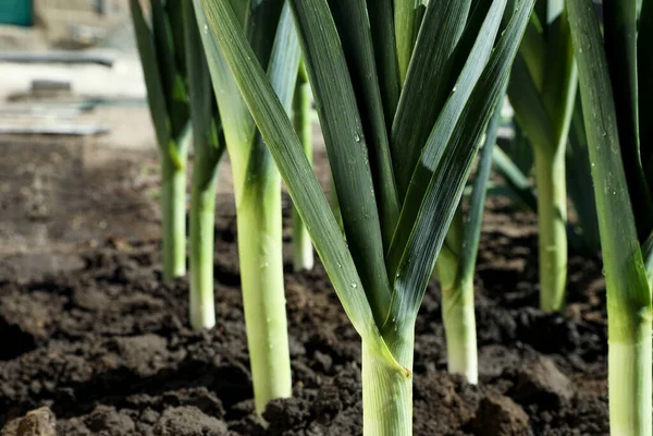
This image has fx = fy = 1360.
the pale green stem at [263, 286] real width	0.04 metres
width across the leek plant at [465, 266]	0.04 metres
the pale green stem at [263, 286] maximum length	0.24 metres
